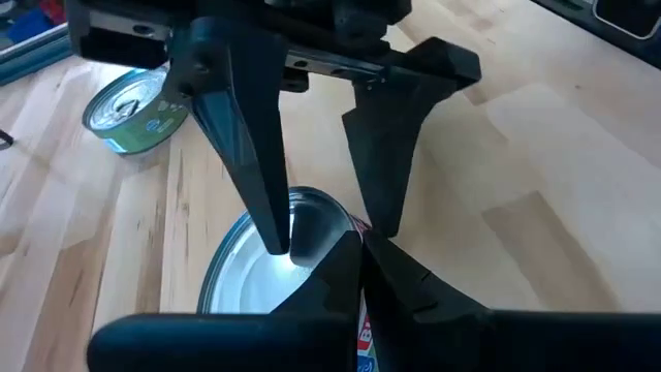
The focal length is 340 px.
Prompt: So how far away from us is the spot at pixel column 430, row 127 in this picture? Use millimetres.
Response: roughly 211 millimeters

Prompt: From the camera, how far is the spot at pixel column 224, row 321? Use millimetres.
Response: roughly 34 millimeters

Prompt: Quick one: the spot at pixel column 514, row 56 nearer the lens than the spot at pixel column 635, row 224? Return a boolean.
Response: false

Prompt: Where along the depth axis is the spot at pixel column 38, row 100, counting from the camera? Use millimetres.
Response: roughly 430 millimeters

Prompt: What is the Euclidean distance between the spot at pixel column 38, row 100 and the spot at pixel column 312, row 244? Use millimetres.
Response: roughly 499 millimeters

